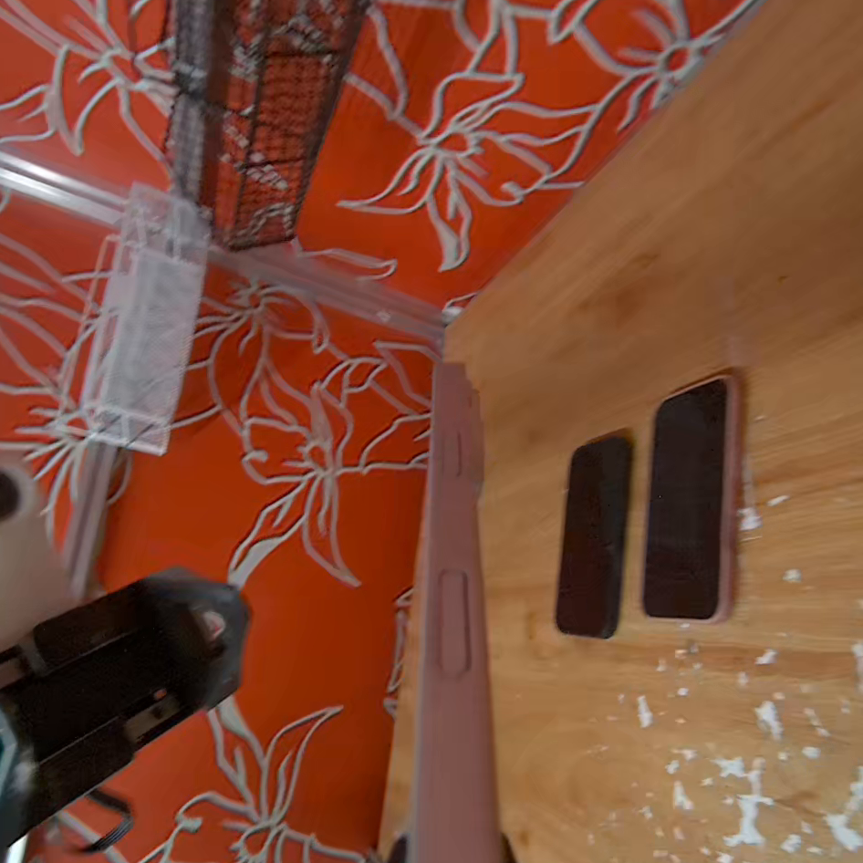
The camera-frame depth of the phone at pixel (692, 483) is 0.40 m.
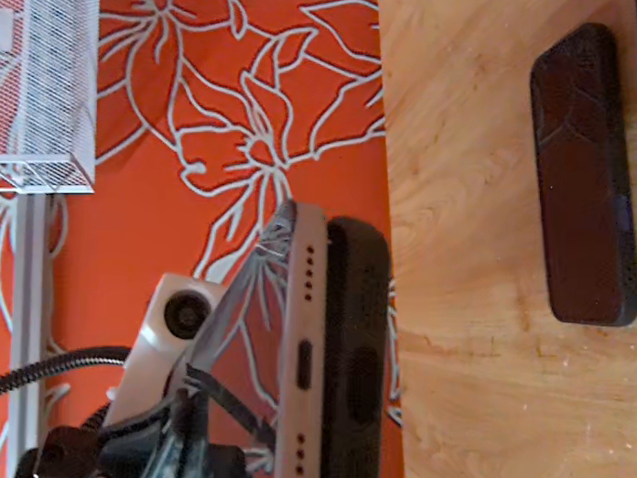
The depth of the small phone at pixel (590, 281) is 0.33 m.
